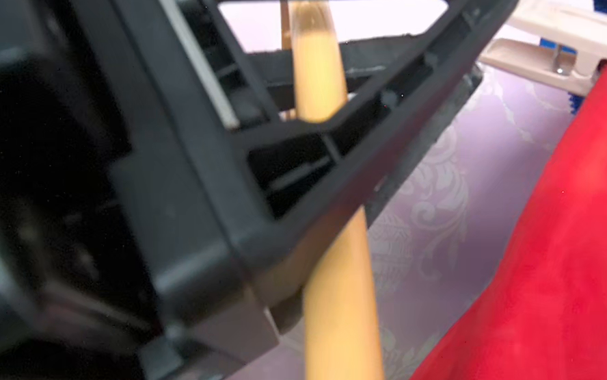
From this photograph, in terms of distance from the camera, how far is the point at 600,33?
5.35 inches

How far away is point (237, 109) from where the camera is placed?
62 millimetres

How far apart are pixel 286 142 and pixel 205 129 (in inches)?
0.39

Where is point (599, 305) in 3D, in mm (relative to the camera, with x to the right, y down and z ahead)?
(83, 30, 120)

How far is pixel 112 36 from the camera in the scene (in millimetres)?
62

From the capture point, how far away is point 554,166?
0.133 meters

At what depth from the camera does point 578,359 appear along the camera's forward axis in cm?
11.7

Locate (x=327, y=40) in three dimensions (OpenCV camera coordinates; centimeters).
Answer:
(0.6, -3.0, 9.9)

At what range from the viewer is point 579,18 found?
0.452ft

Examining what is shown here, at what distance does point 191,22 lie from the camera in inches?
2.84

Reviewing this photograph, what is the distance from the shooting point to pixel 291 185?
61 mm

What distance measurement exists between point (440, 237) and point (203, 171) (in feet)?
1.380

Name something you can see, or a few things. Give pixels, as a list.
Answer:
- bare hanger (335, 296)
